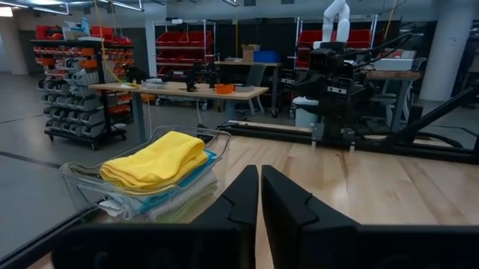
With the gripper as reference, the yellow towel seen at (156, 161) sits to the left.
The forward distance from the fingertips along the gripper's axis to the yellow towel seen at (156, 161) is twenty-seven centimetres.
